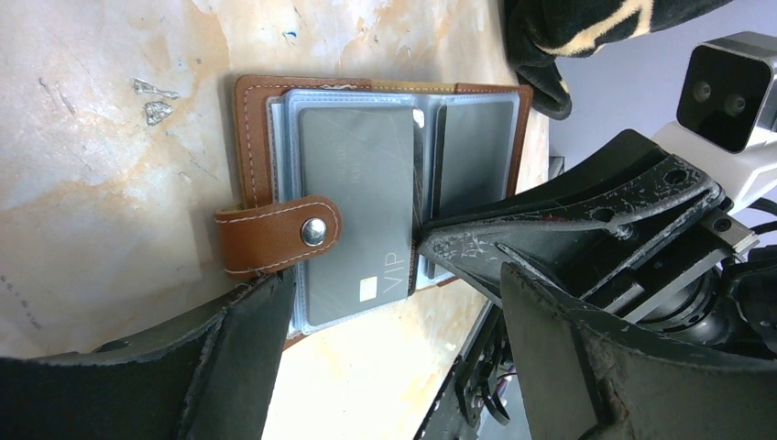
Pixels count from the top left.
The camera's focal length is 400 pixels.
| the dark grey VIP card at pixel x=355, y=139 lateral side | Left |
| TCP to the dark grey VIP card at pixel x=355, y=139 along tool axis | 37 millimetres |
